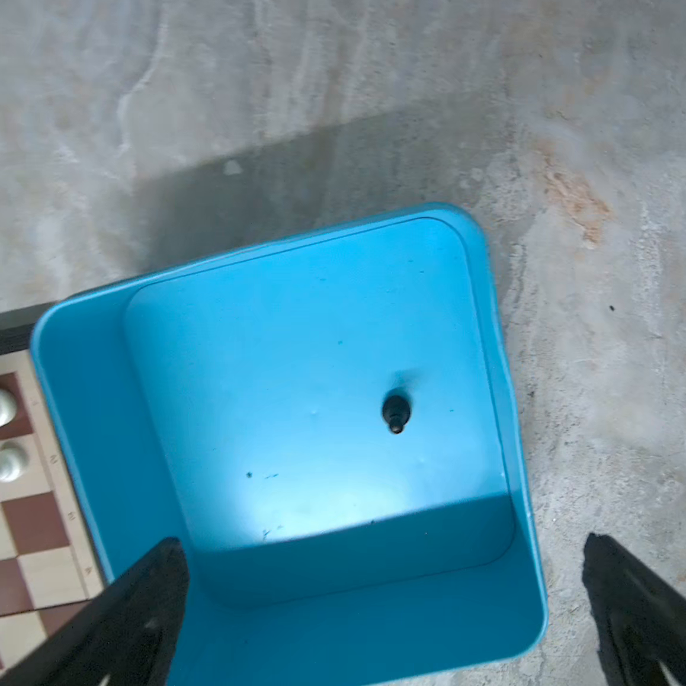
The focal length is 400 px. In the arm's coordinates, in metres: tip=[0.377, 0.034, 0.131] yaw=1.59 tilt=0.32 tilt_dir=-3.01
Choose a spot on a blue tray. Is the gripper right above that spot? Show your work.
Blue tray: at (291, 349)
Going straight down, the gripper lands at: (385, 397)
Offset right in the image ~ -0.050 m
Offset up in the image ~ 0.023 m
Image right, in the arm's axes = (cos(yaw), sin(yaw)) = (cos(1.59), sin(1.59)) = (-0.019, 1.000)
Image up, in the arm's axes = (-sin(yaw), cos(yaw)) = (-1.000, -0.019)
Move = offset right * image right + offset up * image up = -0.050 * (-0.019, 1.000) + 0.023 * (-1.000, -0.019) = (-0.022, -0.050) m
New position = tip + move = (0.377, 0.034) + (-0.022, -0.050) = (0.355, -0.016) m
Distance to move = sqrt((-0.022)**2 + (-0.050)**2) = 0.055 m
Lined up (within 0.02 m)? 0.055 >= 0.02, so no
